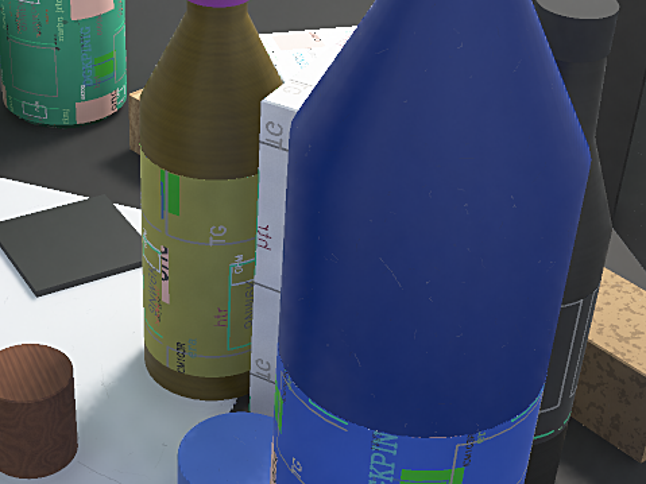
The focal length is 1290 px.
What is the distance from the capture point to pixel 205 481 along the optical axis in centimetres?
53.7

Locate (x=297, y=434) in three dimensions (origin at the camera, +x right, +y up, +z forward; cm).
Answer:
(-0.8, -6.2, 41.4)

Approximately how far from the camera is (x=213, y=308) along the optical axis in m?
0.60

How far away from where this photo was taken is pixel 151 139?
22.11 inches

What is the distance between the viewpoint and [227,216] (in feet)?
1.87

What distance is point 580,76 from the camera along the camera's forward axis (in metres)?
0.48

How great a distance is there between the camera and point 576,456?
616mm

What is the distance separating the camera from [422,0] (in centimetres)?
34.4

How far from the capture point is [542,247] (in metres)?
0.36

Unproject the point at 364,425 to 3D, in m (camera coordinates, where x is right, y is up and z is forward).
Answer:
(0.013, -0.055, 0.391)

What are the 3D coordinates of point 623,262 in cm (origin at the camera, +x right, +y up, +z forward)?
(17.3, -1.2, 75.6)

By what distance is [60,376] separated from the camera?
56.5 cm
